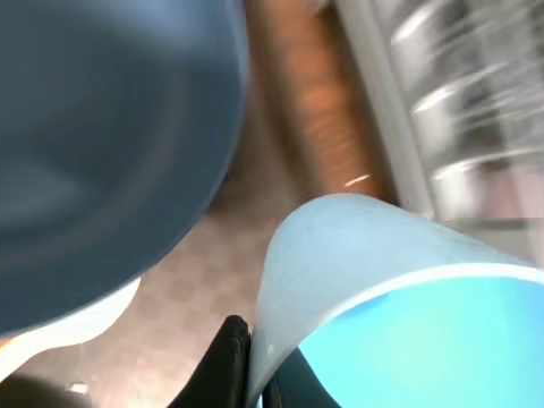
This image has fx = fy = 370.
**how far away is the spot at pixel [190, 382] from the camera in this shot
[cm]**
6.2 centimetres.

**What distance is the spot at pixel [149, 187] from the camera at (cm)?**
17.2 centimetres.

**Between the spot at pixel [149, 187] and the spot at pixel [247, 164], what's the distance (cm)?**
6.4 centimetres.

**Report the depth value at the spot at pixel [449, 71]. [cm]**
19.2 centimetres.

